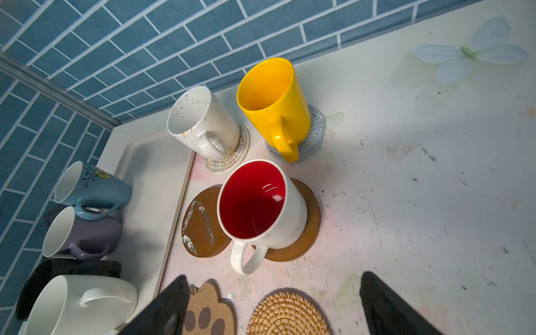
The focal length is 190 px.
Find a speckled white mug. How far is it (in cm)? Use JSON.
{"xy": [201, 123], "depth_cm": 27.6}
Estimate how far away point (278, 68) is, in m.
0.252
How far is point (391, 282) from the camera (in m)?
0.200
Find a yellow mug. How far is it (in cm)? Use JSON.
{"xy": [276, 117], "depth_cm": 23.0}
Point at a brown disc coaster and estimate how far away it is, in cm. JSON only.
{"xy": [205, 240], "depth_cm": 30.2}
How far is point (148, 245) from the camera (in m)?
0.364
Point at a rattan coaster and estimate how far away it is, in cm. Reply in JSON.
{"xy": [285, 314], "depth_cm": 22.3}
